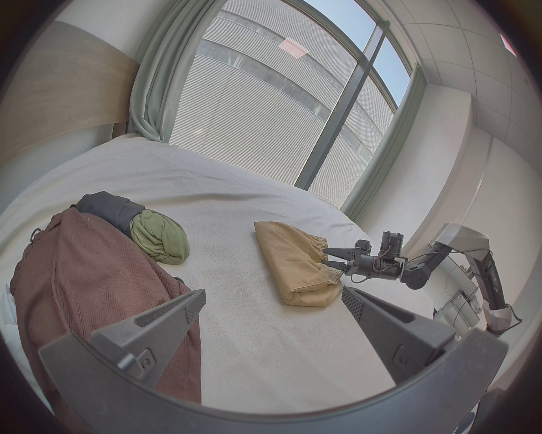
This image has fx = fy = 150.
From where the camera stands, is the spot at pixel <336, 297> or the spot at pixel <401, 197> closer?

the spot at pixel <336, 297>

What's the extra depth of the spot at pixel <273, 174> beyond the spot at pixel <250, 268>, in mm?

about 1087 mm

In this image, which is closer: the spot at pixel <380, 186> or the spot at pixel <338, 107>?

the spot at pixel <338, 107>

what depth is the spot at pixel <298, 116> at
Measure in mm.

about 1152 mm

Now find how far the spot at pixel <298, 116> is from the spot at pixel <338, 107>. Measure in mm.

about 467 mm

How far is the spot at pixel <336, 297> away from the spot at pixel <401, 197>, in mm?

about 1963 mm

